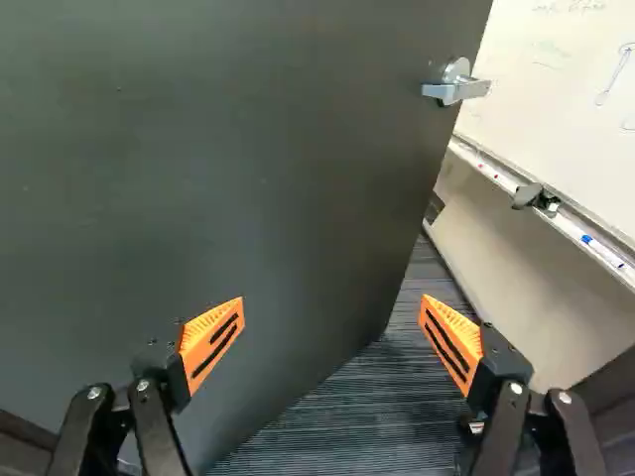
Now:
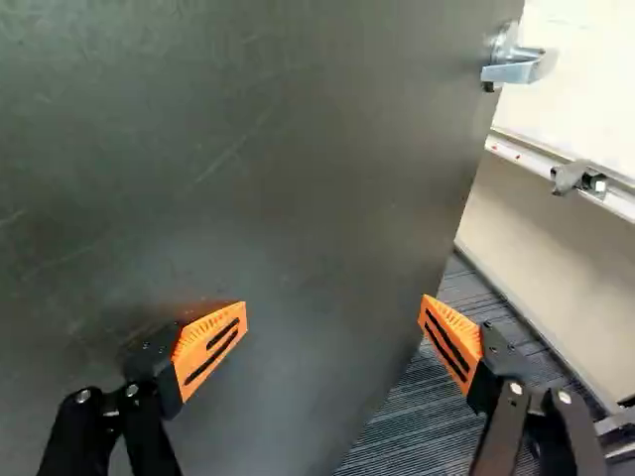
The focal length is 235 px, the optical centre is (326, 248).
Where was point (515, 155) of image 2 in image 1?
[494, 174]
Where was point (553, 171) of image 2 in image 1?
[517, 189]
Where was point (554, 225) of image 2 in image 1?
[521, 242]
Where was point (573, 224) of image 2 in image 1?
[536, 242]
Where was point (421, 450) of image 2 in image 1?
[364, 409]
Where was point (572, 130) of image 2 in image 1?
[539, 157]
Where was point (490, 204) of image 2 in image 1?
[476, 219]
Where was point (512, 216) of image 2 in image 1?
[491, 232]
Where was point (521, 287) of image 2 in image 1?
[488, 296]
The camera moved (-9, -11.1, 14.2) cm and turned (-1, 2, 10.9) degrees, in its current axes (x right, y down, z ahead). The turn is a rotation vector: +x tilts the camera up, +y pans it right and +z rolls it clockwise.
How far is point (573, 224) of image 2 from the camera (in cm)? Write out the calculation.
Match in image 1: (536, 242)
Lens distortion: too large to triangulate
Depth by eye ≈ 81.0 cm
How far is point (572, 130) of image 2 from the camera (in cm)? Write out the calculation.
Match in image 1: (539, 157)
Lens distortion: too large to triangulate
Depth by eye ≈ 64.8 cm
